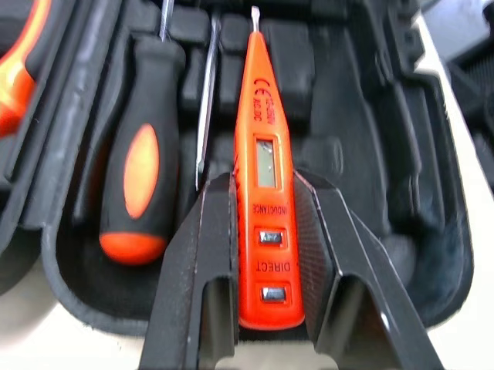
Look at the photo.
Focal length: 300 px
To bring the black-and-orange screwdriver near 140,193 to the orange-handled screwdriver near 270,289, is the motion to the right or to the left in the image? right
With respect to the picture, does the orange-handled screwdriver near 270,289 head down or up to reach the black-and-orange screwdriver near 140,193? up
